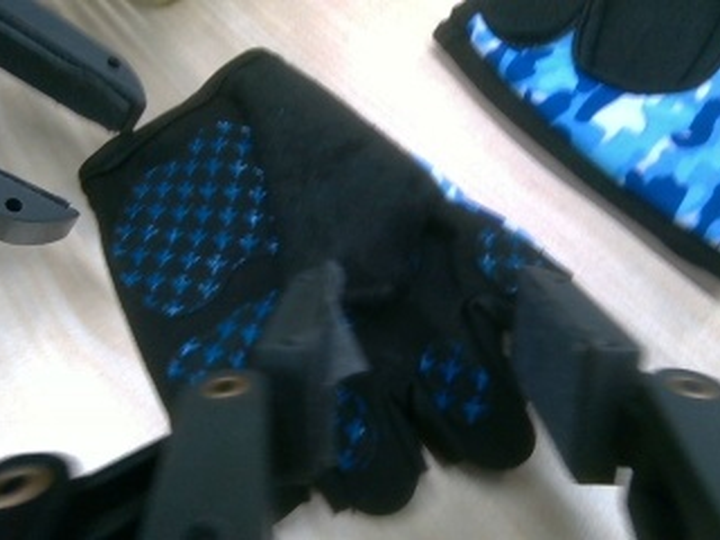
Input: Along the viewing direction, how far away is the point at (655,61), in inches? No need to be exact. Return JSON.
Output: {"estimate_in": 5}
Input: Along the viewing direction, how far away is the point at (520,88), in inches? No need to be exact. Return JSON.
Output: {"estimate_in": 5}
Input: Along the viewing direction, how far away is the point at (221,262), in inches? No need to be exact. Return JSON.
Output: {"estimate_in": 5}
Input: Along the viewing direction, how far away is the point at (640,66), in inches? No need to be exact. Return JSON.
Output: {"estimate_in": 5}
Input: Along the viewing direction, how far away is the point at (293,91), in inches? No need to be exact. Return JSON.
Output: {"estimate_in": 5}
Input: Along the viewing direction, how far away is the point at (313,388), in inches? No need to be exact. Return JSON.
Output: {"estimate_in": 3}
